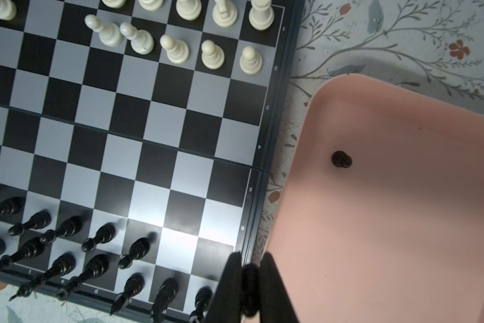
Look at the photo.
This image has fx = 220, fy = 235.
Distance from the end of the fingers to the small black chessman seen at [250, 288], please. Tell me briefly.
It's 1.1 cm.
